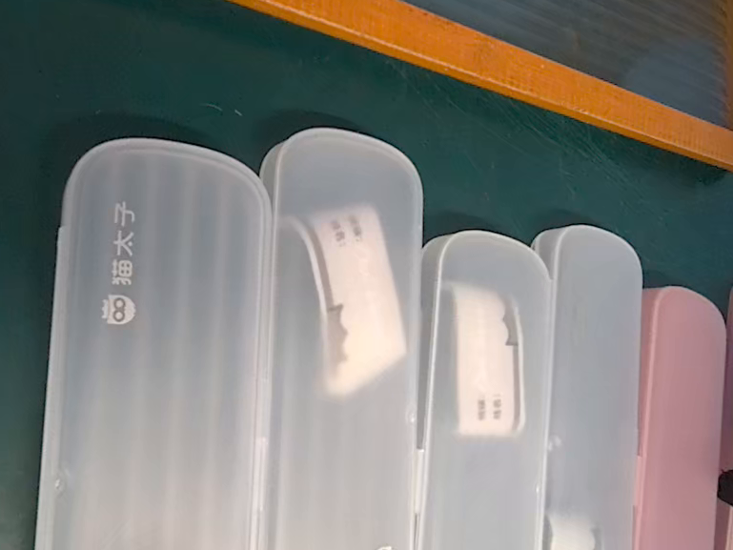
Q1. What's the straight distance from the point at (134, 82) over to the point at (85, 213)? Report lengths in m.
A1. 0.052 meters

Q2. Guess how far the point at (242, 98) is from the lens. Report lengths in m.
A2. 0.245 meters

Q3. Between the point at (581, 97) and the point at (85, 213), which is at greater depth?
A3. the point at (581, 97)

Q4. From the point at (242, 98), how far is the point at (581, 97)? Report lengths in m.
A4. 0.181 meters

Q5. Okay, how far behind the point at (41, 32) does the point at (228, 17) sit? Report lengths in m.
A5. 0.044 meters

